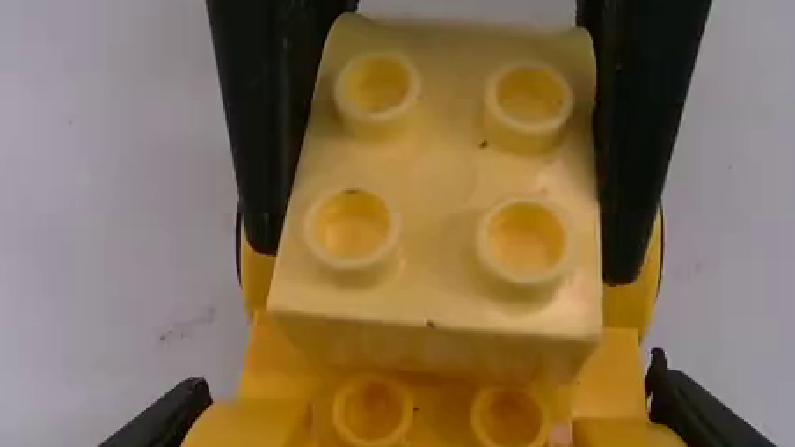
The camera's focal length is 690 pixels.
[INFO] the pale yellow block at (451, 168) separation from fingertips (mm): 38
